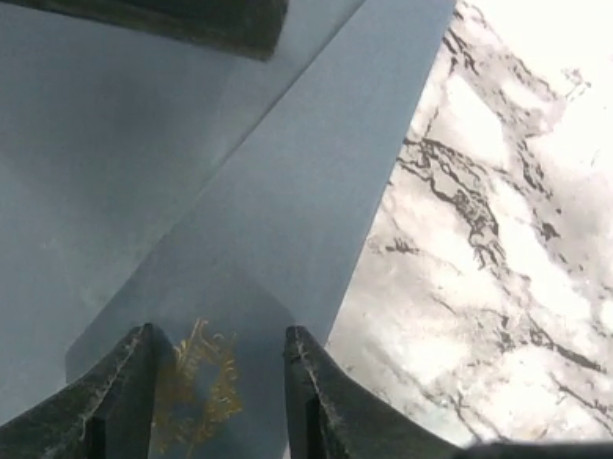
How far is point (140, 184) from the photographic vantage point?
0.489 feet

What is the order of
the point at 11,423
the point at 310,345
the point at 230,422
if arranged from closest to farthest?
the point at 11,423 < the point at 310,345 < the point at 230,422

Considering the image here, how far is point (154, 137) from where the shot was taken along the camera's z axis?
0.149 meters

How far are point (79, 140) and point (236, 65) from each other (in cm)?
4.3

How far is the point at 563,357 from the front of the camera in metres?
0.157

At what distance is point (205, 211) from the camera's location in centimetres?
15.0

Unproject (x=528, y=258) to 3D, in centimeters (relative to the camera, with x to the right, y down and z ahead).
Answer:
(5.4, 0.7, 15.6)

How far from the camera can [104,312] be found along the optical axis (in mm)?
149

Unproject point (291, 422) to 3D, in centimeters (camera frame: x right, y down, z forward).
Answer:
(-0.3, 4.4, 14.0)

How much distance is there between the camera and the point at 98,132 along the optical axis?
148mm

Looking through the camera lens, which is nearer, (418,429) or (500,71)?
(418,429)

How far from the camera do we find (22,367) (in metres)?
0.148

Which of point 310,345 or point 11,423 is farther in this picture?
point 310,345

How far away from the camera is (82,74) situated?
148 millimetres

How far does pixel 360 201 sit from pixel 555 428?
7.5 centimetres

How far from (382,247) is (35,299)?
3.45 inches

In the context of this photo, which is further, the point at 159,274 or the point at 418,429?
the point at 159,274

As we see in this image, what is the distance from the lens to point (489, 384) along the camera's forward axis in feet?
0.513

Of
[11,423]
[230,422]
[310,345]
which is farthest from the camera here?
[230,422]

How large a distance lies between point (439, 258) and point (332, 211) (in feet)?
0.095

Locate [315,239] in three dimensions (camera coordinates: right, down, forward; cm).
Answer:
(0.2, 0.3, 15.2)

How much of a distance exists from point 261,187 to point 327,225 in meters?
0.019

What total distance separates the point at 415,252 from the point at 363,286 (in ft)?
0.050
